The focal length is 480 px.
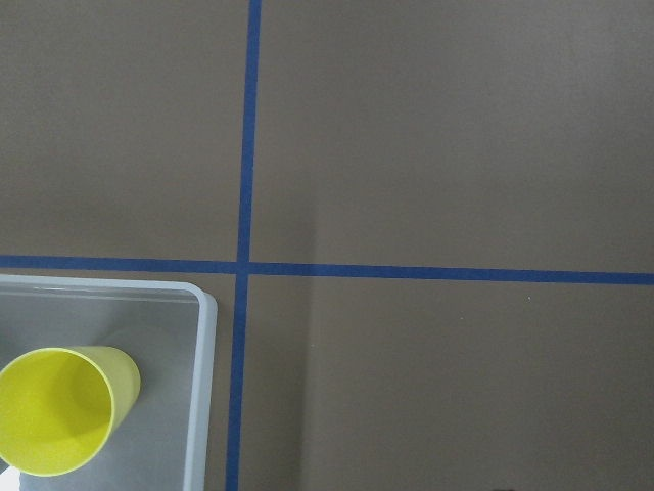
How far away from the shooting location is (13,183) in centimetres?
37.8

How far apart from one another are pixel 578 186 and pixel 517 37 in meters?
0.141

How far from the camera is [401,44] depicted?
408mm

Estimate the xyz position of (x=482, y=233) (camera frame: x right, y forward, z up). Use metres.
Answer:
(0.131, 0.402, 0.012)

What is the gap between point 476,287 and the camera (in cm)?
39.9

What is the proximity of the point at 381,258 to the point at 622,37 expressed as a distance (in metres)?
0.297

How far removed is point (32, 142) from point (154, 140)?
97mm

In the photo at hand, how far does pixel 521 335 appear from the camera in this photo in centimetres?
39.9

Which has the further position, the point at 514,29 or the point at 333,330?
the point at 514,29

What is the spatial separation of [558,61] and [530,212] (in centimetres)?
13.7

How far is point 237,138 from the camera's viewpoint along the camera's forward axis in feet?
1.288

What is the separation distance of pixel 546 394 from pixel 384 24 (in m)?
0.342

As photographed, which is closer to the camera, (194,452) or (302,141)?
(194,452)

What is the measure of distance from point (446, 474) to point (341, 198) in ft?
0.789

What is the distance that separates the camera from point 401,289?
0.394 metres

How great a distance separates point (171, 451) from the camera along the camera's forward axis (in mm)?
372

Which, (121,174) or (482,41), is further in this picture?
(482,41)

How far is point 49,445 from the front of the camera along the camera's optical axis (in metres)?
0.317

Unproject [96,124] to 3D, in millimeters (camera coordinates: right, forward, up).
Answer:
(-187, 385, 101)

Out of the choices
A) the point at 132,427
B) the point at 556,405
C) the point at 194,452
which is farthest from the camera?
the point at 556,405

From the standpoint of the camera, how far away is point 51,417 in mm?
336

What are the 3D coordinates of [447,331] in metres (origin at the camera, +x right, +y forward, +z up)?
(0.099, 0.395, -0.069)

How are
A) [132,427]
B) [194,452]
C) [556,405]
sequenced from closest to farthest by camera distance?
1. [194,452]
2. [132,427]
3. [556,405]
